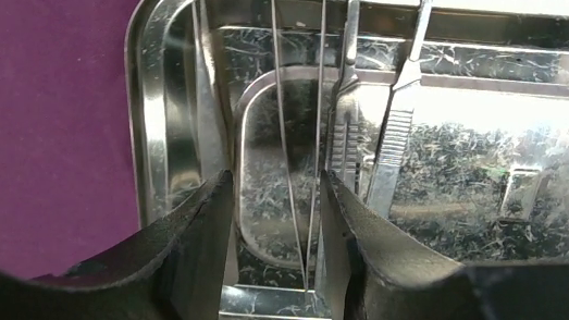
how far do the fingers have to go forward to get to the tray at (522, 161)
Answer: around 1.4 cm
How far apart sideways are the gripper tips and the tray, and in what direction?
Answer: 9.6 cm right
